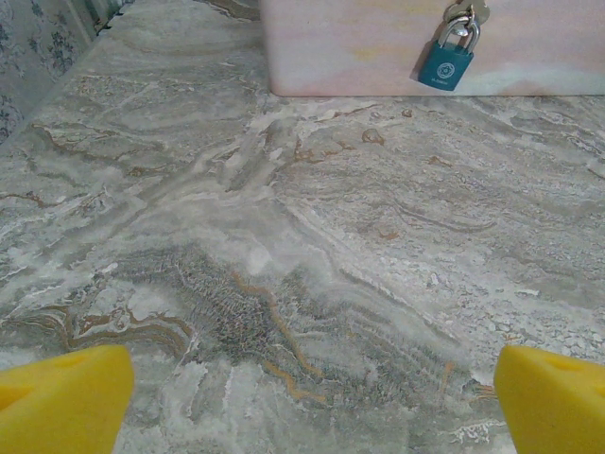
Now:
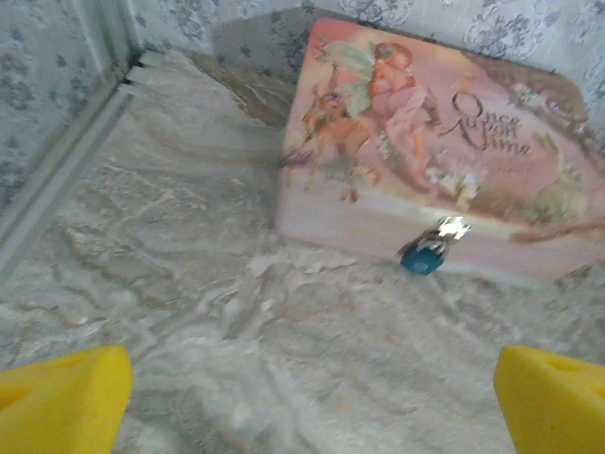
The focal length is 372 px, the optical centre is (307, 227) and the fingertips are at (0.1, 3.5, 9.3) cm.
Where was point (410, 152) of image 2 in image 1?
out of view
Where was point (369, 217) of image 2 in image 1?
[371, 9]
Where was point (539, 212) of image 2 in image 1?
out of view
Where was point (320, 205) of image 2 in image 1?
[311, 12]
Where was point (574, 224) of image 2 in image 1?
out of view
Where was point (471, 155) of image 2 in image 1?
out of view
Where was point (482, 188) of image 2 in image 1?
out of view
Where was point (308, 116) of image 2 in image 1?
out of view
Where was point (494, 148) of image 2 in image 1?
out of view
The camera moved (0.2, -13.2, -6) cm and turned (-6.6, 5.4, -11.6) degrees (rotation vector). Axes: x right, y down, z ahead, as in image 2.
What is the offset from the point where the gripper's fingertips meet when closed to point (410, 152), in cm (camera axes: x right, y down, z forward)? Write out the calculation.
In image 1: out of view, so can't triangulate
Estimated depth ≈ 25.6 cm
Right of the camera = (x − centre x) × depth / focal length = (410 − 307) × 25.6 / 372 = 7.1 cm
Down from the camera = (y − centre y) × depth / focal length = (152 − 227) × 25.6 / 372 = -5.2 cm
Offset = (right, down, depth) − fingertips = (7.1, -5.2, 25.6) − (0.1, 3.5, 9.3) = (7.0, -8.7, 16.3) cm
Would the fingertips close on that exact spot? no
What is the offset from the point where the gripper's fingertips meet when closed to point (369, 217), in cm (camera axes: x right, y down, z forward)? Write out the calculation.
In image 1: (371, 9)
Lens distortion: small
Without the rotation = (371, 9) rotated by (6.6, -5.4, 11.6) degrees = (388, -33)
Shift in y = -33 − 217 = -250 px
Pixels from centre = -33 − 227 = -260 px
Depth = (focal length × move down − pixels from centre × move ahead) / shift = (372 × (-13.2) − (-260) × (-6)) / (-250) = (-4910.4 − 1560) / (-250) = -6470.4 / (-250) = 25.9 cm
Right of the camera = (x − centre x) × depth / focal length = (369 − 307) × 25.9 / 372 = 4.3 cm
Down from the camera = (y − centre y) × depth / focal length = (217 − 227) × 25.9 / 372 = -0.7 cm
Offset = (right, down, depth) − fingertips = (4.3, -0.7, 25.9) − (0.1, 3.5, 9.3) = (4.2, -4.2, 16.6) cm
Would the fingertips close on that exact spot? no
